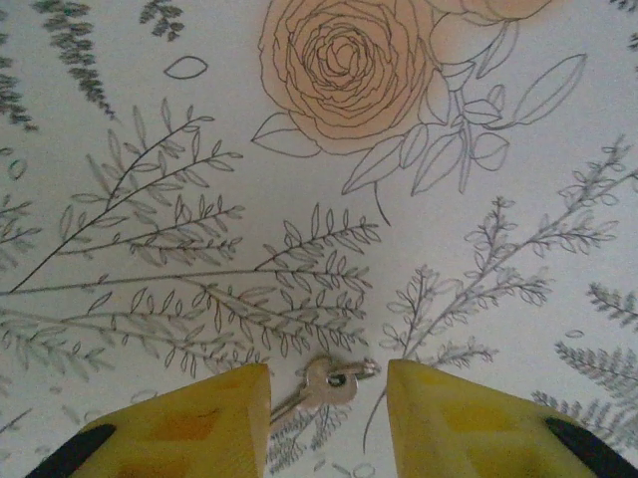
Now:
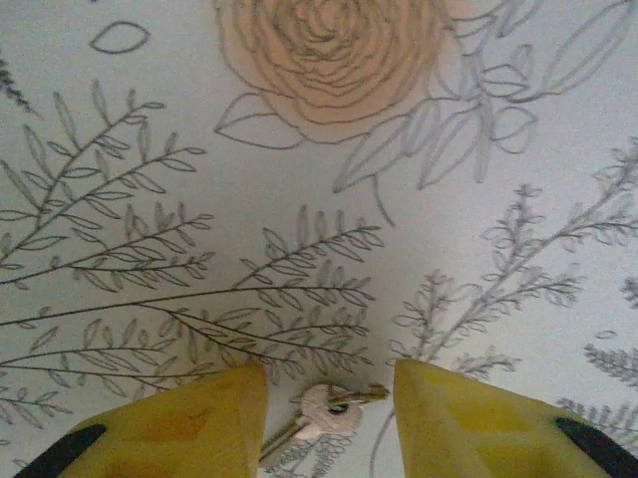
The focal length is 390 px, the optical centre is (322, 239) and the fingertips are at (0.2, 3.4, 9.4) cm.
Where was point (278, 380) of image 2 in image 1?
[287, 353]
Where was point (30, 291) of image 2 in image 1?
[94, 260]
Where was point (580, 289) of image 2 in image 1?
[550, 290]
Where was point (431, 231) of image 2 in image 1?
[421, 231]
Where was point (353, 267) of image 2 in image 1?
[355, 258]
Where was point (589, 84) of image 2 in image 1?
[553, 117]
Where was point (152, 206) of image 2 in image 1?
[197, 197]
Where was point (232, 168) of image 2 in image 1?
[262, 170]
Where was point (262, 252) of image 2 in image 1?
[281, 240]
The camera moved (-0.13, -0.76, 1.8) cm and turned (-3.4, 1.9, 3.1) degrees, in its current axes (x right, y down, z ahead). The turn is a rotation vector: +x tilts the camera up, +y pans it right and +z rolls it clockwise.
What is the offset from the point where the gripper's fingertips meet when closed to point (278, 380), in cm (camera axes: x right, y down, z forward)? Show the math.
Same point in image 1: (287, 353)
Lens distortion: small
With the camera's turn undone = (287, 353) rotated by (3.4, -1.9, -3.1) degrees = (280, 331)
Disparity in y = 331 − 380 = -49 px
Pixels from centre = 331 − 239 = 92 px
Depth = (focal length × move down − pixels from centre × move ahead) ÷ disparity = (390 × (-0.76) − 92 × 1.8) ÷ (-49) = (-296.4 − 165.6) ÷ (-49) = -462 ÷ (-49) = 9.4 cm
Right of the camera = (x − centre x) × depth ÷ focal length = (278 − 322) × 9.4 ÷ 390 = -1.1 cm
Down from the camera = (y − centre y) × depth ÷ focal length = (380 − 239) × 9.4 ÷ 390 = 3.4 cm
From the fingertips = (right, down, depth) − fingertips = (-1.1, 3.4, 9.4) − (0.2, 3.4, 9.4) = (-1.3, 0.0, 0.0) cm
Between the fingers? yes
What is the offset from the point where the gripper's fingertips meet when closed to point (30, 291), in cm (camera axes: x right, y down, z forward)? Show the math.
Same point in image 1: (94, 260)
Lens distortion: small
With the camera's turn undone = (94, 260) rotated by (3.4, -1.9, -3.1) degrees = (78, 250)
Disparity in x = 78 − 30 = 48 px
Pixels from centre = 78 − 322 = -244 px
Depth = (focal length × move right − pixels from centre × move ahead) ÷ disparity = (390 × (-0.13) − (-244) × 1.8) ÷ 48 = (-50.7 − (-439.2)) ÷ 48 = 388.5 ÷ 48 = 8.1 cm
Right of the camera = (x − centre x) × depth ÷ focal length = (30 − 322) × 8.1 ÷ 390 = -6.1 cm
Down from the camera = (y − centre y) × depth ÷ focal length = (291 − 239) × 8.1 ÷ 390 = 1.1 cm
From the fingertips = (right, down, depth) − fingertips = (-6.1, 1.1, 8.1) − (0.2, 3.4, 9.4) = (-6.3, -2.3, -1.3) cm
Between the fingers? no
